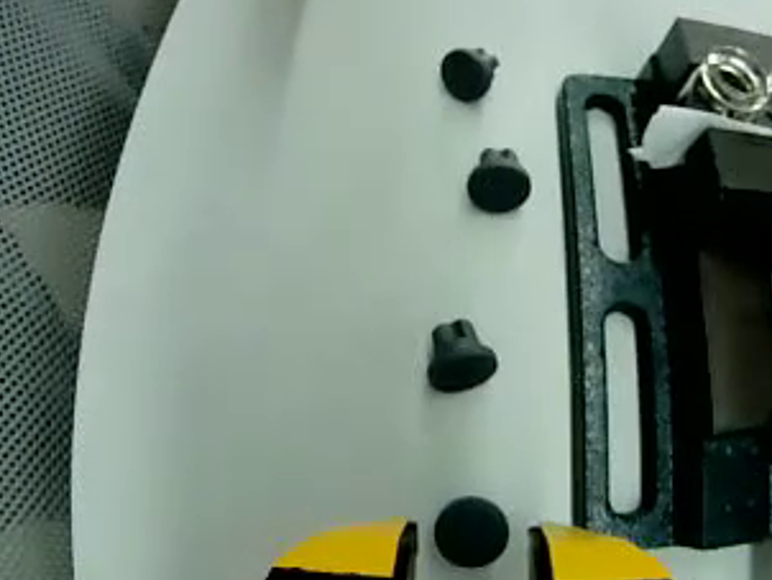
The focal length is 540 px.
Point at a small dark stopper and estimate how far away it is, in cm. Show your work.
Pixel: (497, 185)
Opposite edges: (499, 149), (499, 213)
Apparent span = 213 - 149 = 64 px
Actual span: about 1.9 cm
Distance from the camera = focal length * actual span / apparent span = 540 * 1.9 / 64 = 16.0 cm
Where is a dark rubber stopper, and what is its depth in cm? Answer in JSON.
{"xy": [469, 535], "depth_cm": 12.4}
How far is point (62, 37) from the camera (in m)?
0.176
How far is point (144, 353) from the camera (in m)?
0.148
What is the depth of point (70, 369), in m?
0.164
